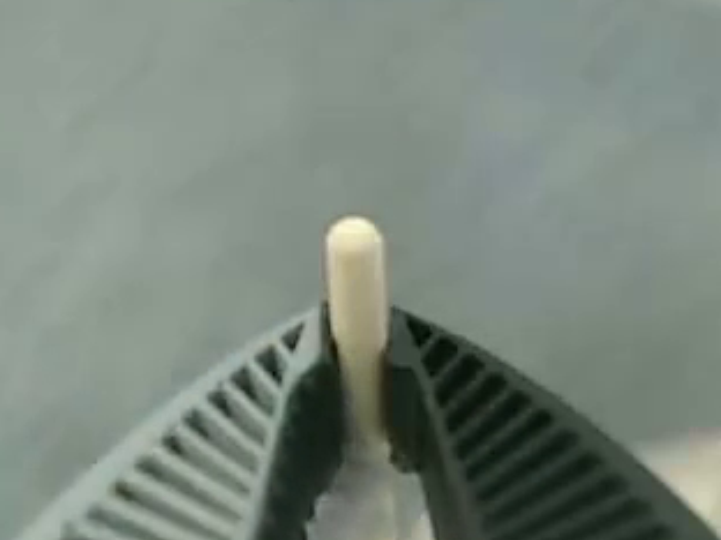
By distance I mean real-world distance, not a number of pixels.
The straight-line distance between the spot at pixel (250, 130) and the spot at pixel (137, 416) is 4 in.
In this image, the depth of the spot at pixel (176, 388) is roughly 14 in.
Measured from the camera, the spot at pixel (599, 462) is 4 in away.
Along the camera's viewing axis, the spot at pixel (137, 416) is 14 in out.
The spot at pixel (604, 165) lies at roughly 18 in from the camera.
